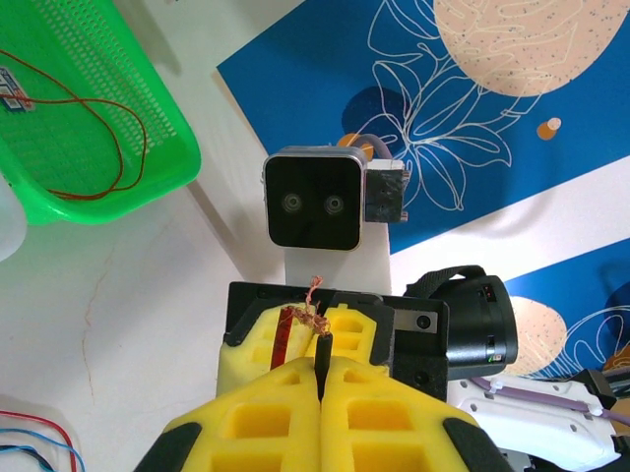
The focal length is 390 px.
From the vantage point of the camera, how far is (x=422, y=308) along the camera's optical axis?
0.568 ft

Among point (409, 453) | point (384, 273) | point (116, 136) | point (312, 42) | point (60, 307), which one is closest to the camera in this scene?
point (409, 453)

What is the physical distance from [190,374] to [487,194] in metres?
0.51

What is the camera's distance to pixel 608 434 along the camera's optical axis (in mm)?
315

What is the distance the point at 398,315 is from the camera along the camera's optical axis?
6.76 inches

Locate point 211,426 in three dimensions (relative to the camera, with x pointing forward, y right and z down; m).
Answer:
(0.063, -0.017, 0.031)

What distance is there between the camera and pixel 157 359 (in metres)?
0.46

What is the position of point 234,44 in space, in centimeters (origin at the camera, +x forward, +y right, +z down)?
(60.5, -12.7, -30.0)

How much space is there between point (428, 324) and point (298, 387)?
0.11 m

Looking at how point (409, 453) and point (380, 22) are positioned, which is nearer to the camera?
point (409, 453)

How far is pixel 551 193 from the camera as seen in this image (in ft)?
1.92

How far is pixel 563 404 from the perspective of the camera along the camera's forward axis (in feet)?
1.05

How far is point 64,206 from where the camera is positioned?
33.2cm

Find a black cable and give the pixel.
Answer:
(324, 352)

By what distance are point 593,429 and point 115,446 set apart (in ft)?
1.43

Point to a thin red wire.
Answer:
[119, 149]

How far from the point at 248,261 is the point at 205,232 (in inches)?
5.38

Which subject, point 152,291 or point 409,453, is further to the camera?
point 152,291

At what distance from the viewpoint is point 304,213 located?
167 millimetres
